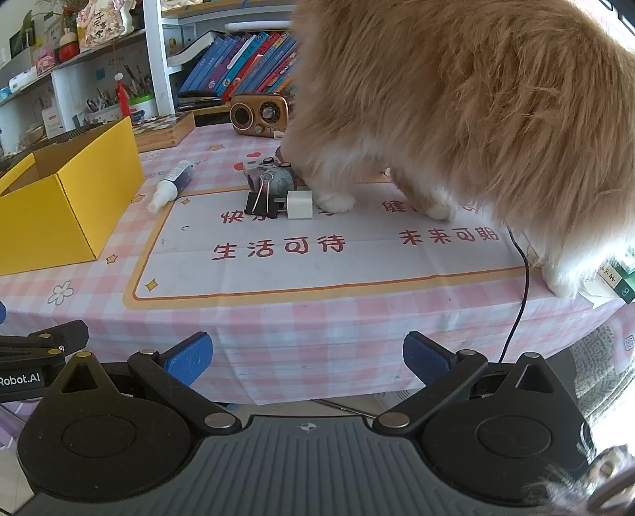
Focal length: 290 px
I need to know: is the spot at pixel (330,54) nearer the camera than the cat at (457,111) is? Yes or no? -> no
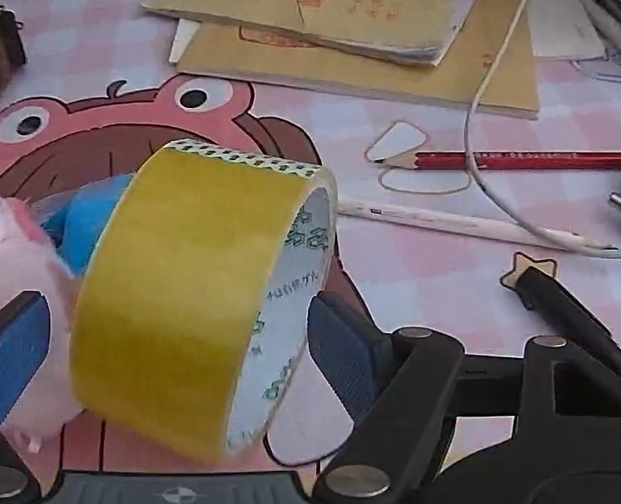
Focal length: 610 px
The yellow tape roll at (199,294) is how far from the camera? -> around 136 millimetres
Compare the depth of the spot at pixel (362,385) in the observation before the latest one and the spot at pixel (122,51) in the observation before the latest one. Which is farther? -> the spot at pixel (122,51) in the observation before the latest one
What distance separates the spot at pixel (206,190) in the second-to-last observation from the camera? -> around 398 millimetres
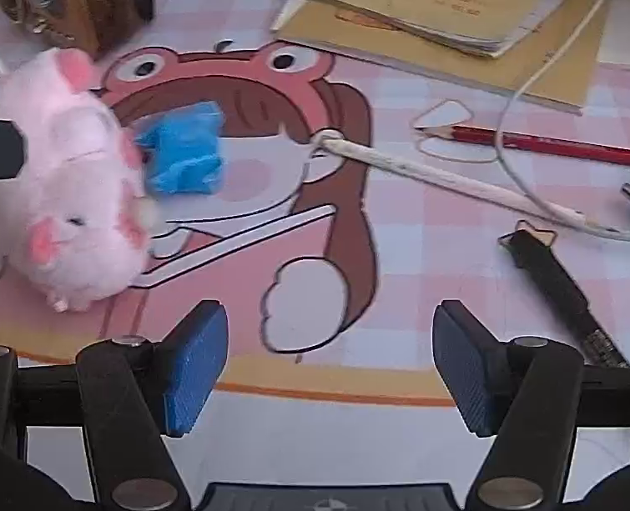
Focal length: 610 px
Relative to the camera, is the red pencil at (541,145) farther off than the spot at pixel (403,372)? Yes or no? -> yes
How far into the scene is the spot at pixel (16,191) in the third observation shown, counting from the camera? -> around 224 millimetres
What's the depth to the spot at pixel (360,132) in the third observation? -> around 307 millimetres
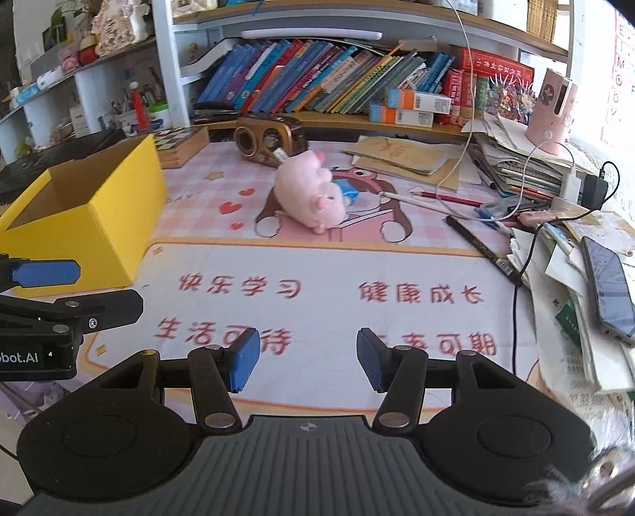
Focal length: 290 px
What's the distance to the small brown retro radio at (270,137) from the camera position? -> around 466 millimetres
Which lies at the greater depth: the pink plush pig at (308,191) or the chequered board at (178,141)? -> the chequered board
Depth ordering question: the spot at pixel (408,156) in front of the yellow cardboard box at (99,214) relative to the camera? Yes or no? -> no
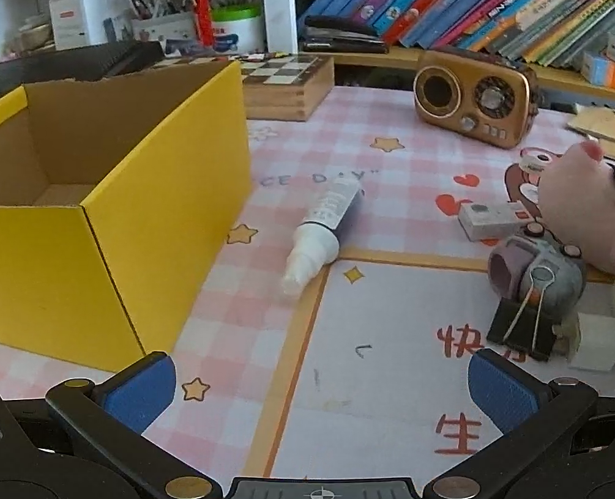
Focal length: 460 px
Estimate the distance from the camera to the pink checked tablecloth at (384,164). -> around 432 millimetres
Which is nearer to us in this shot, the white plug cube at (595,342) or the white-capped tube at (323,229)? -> the white plug cube
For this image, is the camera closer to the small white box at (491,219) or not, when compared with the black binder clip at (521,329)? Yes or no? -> no
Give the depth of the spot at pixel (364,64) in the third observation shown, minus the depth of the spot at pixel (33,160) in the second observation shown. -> 72 millimetres
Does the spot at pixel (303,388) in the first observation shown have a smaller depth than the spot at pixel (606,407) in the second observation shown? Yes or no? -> no
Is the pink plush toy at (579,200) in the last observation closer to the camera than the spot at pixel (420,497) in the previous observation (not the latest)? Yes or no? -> no
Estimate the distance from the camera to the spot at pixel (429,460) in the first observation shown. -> around 43 millimetres
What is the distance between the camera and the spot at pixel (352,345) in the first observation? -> around 252 millimetres
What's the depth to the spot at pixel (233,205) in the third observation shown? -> around 284 millimetres
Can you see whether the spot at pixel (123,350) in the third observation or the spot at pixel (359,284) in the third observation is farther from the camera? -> the spot at pixel (359,284) in the third observation
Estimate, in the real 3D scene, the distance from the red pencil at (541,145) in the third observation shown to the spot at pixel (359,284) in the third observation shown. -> around 114 millimetres
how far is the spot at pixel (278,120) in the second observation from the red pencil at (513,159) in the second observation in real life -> around 110 millimetres
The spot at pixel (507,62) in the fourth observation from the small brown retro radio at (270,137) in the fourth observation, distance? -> around 624 millimetres
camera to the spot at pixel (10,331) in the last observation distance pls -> around 252 millimetres
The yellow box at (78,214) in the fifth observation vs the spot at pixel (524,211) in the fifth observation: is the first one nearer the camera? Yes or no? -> yes
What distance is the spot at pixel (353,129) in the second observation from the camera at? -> around 280 millimetres
